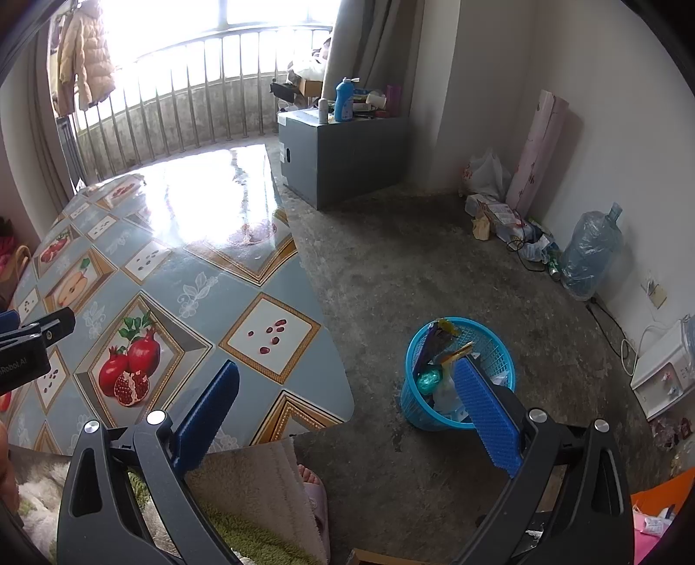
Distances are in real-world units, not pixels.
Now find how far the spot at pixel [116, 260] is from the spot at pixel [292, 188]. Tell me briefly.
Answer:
Just about 111.0 cm.
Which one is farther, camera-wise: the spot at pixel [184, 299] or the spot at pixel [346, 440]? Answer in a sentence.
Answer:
That's the spot at pixel [346, 440].
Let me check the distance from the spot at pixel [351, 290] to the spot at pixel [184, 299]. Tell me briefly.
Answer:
Best guess: 67.1 cm.
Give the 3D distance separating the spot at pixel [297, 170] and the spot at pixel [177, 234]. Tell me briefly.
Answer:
97.2 cm or so.
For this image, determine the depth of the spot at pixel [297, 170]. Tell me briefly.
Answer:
Approximately 115.1 cm.
